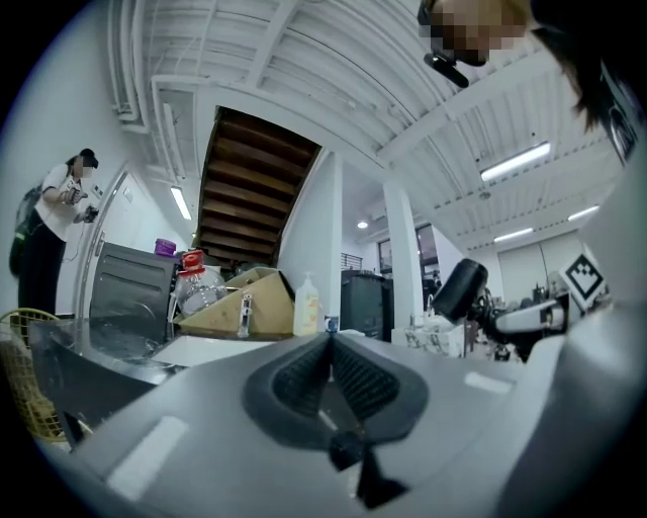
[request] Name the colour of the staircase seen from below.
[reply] The staircase is brown.
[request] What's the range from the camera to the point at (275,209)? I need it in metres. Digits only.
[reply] 2.02
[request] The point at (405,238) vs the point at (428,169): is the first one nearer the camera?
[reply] yes
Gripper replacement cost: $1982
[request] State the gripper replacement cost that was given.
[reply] $1982
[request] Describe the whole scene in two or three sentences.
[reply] A fisheye view looks past a dark gripper into a bright indoor space with white walls and a ribbed ceiling with long lights. A cardboard box, a bottle and other items sit in front of a staircase seen from below. A person in a cap stands on the left, and part of another person's head shows at the top right.
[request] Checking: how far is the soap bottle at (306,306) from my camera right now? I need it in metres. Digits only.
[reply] 0.67
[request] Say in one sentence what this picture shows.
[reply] It shows a wide-angle view from a gripper in a white-walled room with assorted items, a staircase and people nearby.
